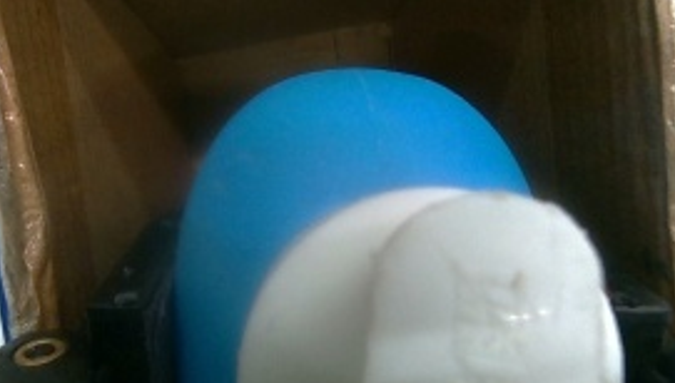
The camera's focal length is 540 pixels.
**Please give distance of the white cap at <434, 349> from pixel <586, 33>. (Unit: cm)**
Best guess: 6.5cm.

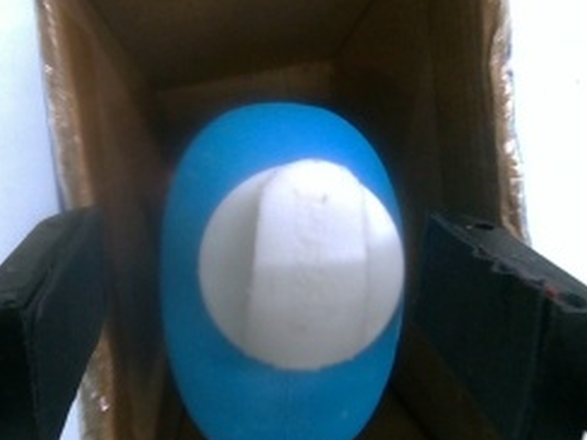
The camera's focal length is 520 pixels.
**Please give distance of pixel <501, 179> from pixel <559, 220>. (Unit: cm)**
Best guess: 19.8cm.

